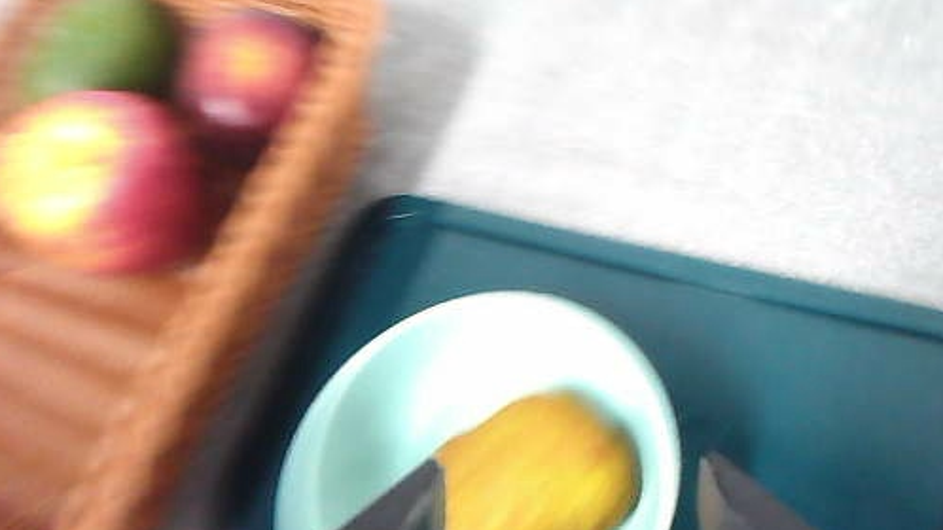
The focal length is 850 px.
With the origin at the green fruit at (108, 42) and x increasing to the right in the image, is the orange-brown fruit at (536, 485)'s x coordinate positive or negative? Positive.
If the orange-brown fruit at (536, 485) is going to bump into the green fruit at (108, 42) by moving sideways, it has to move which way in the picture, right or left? Left.
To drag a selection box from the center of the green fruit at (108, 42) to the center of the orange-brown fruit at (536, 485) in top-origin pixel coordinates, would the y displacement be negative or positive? Positive.
